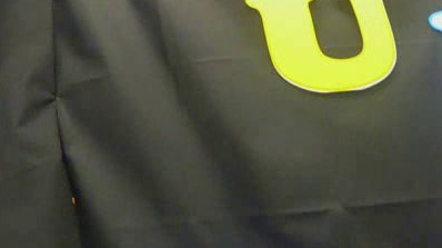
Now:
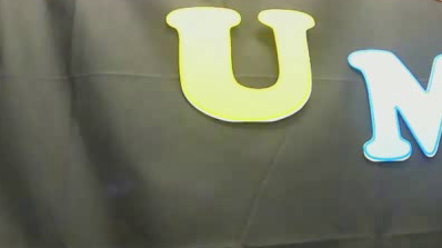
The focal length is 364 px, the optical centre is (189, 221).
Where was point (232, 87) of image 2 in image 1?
[320, 59]
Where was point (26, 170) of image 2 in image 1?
[147, 154]
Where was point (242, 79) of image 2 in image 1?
[328, 50]
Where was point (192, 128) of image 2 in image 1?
[288, 102]
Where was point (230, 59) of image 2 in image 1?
[313, 32]
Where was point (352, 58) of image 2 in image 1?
[433, 19]
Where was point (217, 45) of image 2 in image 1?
[298, 20]
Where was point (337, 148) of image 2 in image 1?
[427, 110]
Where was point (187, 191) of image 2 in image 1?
[291, 161]
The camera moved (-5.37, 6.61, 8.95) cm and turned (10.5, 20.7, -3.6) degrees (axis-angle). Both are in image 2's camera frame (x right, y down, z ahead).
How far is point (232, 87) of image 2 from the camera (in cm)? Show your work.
In image 1: (320, 59)
Lens distortion: too large to triangulate
Depth ≈ 69.2 cm
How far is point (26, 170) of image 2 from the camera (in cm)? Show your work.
In image 1: (147, 154)
Lens distortion: too large to triangulate
Depth ≈ 62.9 cm
